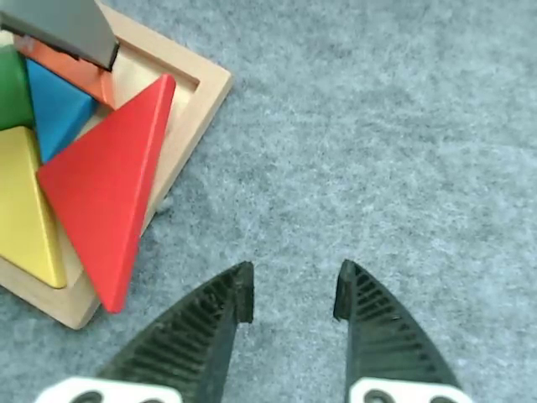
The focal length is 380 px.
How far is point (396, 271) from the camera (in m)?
0.155
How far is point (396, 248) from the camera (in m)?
0.157
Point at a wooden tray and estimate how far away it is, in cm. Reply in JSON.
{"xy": [148, 54], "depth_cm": 16.2}
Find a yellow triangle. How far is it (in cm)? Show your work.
Position in the image: (28, 235)
Edges: (6, 130), (35, 276)
Apparent span = √((35 − 6)² + (276 − 130)²) = 149 px
True span ≈ 6.1 cm
Distance = focal length × true span / apparent span = 380 × 6.1 / 149 = 15.6 cm
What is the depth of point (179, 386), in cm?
7.6
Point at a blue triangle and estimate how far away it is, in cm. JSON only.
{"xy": [64, 108], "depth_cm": 15.6}
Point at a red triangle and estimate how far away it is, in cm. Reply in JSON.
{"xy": [97, 182], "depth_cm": 14.1}
